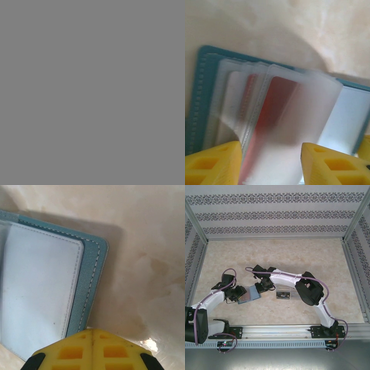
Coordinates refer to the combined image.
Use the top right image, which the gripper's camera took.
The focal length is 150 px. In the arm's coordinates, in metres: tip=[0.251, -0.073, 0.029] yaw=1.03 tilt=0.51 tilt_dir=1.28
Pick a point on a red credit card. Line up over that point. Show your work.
Red credit card: pixel (278, 96)
Spot straight below the gripper: (264, 139)
Error right in the picture ≈ 0.012 m
Error up in the picture ≈ 0.028 m
Picture right, in the arm's axes = (cos(yaw), sin(yaw)) = (cos(1.03), sin(1.03)) = (0.515, 0.857)
Picture up, in the arm's axes = (-sin(yaw), cos(yaw)) = (-0.857, 0.515)
Move = error right × picture right + error up × picture up = 0.012 × (0.515, 0.857) + 0.028 × (-0.857, 0.515) = (-0.018, 0.025) m
New position = tip + move = (0.251, -0.073) + (-0.018, 0.025) = (0.233, -0.048) m
Distance to move = √((-0.018)² + 0.025²) = 0.031 m
Lined up to begin with (within 0.02 m)? 0.031 ≥ 0.02, so no
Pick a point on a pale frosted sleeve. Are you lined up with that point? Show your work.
Pale frosted sleeve: pixel (311, 108)
Spot straight below the gripper: (264, 139)
Error right in the picture ≈ 0.037 m
Error up in the picture ≈ 0.016 m
Picture right, in the arm's axes = (cos(yaw), sin(yaw)) = (cos(1.03), sin(1.03)) = (0.515, 0.857)
Picture up, in the arm's axes = (-sin(yaw), cos(yaw)) = (-0.857, 0.515)
Move = error right × picture right + error up × picture up = 0.037 × (0.515, 0.857) + 0.016 × (-0.857, 0.515) = (0.005, 0.040) m
New position = tip + move = (0.251, -0.073) + (0.005, 0.040) = (0.256, -0.033) m
Distance to move = √(0.005² + 0.040²) = 0.040 m
Lined up (within 0.02 m)? 0.040 ≥ 0.02, so no
